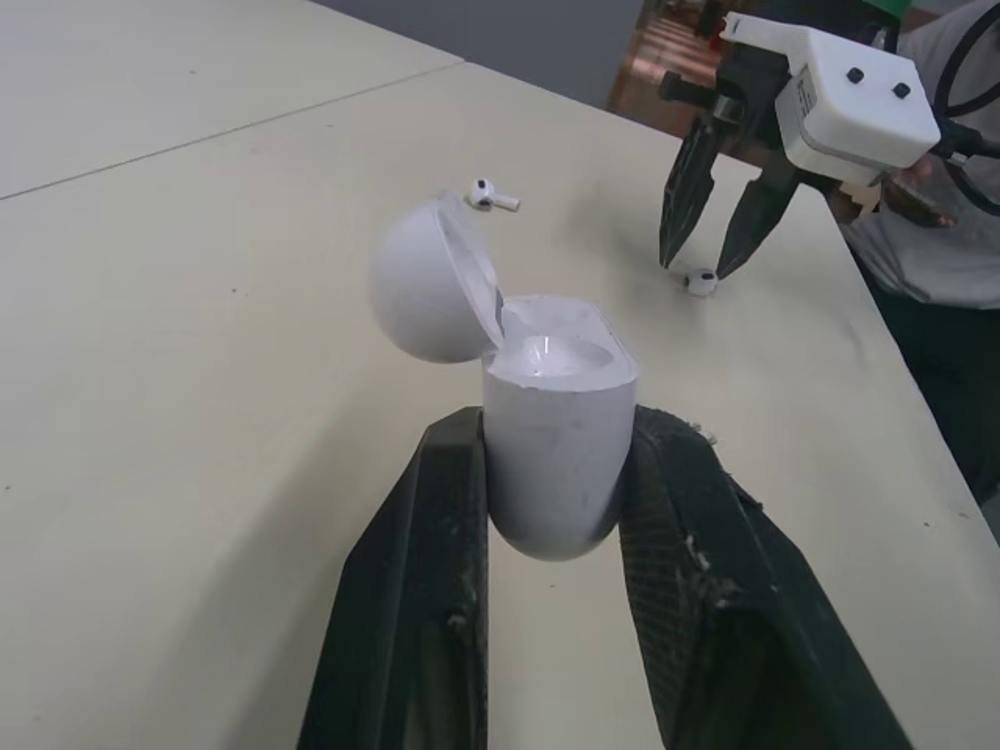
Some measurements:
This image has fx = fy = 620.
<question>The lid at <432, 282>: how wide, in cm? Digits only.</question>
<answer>1.7</answer>
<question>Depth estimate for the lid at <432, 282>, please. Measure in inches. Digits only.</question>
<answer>2.9</answer>
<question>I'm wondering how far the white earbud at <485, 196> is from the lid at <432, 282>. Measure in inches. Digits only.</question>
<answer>11.1</answer>
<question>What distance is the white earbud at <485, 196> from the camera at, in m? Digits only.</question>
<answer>0.343</answer>
